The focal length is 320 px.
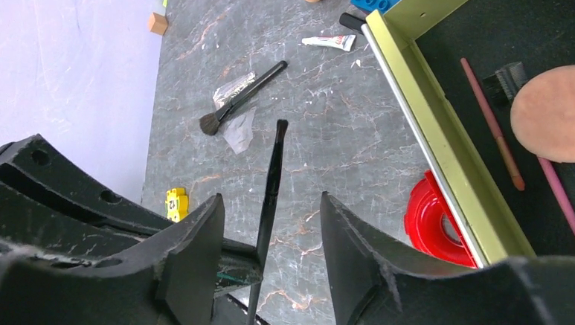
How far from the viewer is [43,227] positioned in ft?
0.388

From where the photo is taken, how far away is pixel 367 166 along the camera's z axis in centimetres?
33.0

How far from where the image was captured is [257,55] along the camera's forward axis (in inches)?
18.19

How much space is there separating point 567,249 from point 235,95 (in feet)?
1.329

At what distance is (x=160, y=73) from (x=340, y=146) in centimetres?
50.4

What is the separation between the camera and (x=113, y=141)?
28.50 inches

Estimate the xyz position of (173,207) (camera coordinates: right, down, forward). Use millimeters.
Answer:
(-206, 81, 571)

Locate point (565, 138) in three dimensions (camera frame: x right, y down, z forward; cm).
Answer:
(16.7, -1.4, 19.8)

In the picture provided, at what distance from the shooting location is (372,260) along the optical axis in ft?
0.245

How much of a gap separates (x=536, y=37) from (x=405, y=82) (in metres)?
0.093

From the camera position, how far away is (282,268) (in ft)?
1.320

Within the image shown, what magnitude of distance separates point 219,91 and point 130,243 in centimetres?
41.2

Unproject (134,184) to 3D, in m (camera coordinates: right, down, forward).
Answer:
(-0.377, 0.055, 0.773)

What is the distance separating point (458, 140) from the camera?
23.8 cm

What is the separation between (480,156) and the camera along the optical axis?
24.3 centimetres

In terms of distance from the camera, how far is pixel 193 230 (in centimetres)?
9.7

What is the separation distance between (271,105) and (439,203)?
0.809 feet

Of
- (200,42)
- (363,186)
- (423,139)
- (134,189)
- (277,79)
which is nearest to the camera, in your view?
(423,139)

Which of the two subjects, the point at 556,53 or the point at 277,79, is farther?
the point at 277,79

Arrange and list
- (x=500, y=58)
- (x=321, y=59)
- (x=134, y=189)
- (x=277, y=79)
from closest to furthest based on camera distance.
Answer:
(x=500, y=58) → (x=321, y=59) → (x=277, y=79) → (x=134, y=189)

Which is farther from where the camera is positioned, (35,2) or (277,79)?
(35,2)

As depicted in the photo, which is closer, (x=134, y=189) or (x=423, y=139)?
(x=423, y=139)

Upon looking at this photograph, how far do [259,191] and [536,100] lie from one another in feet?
1.031
